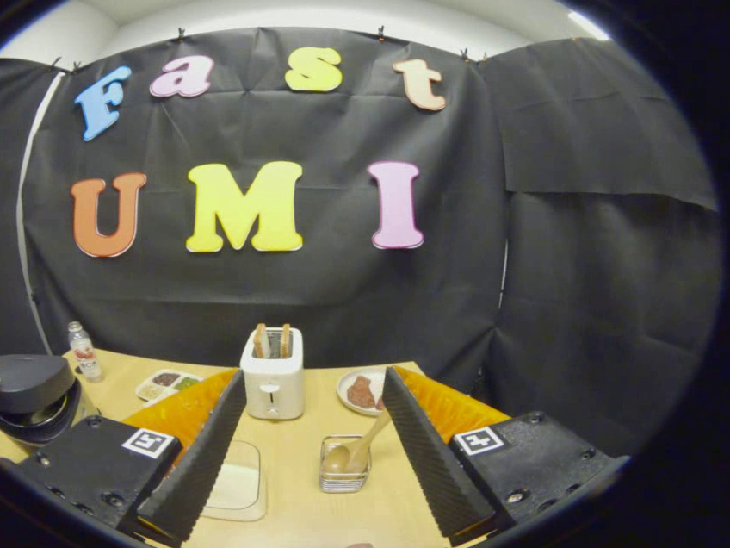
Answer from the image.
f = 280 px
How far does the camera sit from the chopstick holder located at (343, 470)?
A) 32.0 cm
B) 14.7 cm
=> A
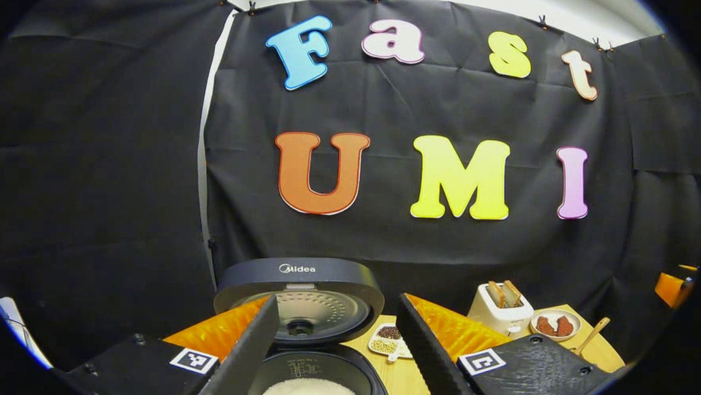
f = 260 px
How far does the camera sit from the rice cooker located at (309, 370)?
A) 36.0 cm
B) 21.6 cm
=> A
